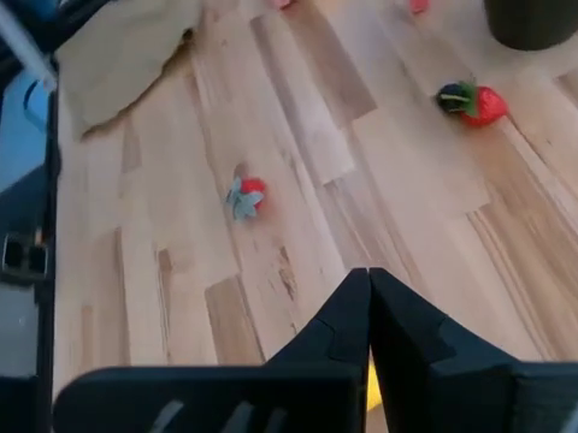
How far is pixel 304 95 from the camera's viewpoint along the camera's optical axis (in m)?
0.41

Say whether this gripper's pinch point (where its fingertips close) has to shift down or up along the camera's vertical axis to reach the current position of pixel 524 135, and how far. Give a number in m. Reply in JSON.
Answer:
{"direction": "up", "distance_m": 0.084}

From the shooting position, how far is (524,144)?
0.29 meters

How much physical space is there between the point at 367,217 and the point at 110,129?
1.239 feet

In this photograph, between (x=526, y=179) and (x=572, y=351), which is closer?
(x=572, y=351)

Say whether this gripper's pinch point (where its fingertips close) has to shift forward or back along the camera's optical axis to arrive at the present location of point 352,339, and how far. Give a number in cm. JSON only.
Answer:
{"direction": "back", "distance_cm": 4.2}

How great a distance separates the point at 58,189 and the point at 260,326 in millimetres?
354

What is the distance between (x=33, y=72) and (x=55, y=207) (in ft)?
0.88

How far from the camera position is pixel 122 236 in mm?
444

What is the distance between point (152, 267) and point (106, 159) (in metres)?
0.18

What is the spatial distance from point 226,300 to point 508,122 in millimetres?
285

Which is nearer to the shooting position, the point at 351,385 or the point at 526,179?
the point at 351,385

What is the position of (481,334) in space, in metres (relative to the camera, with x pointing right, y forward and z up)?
(0.132, 0.254, -0.082)

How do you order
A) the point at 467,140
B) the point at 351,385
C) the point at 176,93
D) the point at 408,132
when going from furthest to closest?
the point at 176,93 → the point at 408,132 → the point at 467,140 → the point at 351,385

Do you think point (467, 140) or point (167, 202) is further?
point (167, 202)

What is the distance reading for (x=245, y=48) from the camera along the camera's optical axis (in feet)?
1.59

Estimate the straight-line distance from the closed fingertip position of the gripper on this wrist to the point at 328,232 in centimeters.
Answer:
23.0

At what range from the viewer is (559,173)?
0.27 meters

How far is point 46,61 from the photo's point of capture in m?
0.66

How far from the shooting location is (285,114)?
1.350ft

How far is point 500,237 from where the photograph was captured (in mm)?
272

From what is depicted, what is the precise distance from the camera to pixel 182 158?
1.484 feet

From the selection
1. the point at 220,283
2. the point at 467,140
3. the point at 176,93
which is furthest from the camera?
the point at 176,93

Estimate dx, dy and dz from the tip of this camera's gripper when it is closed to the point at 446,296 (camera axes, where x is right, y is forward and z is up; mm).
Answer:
(91, 167, -40)

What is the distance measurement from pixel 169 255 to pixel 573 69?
15.85 inches

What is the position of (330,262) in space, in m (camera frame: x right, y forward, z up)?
(0.035, 0.325, -0.039)

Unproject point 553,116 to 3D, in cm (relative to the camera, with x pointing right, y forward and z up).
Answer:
(21.1, 28.8, 8.1)
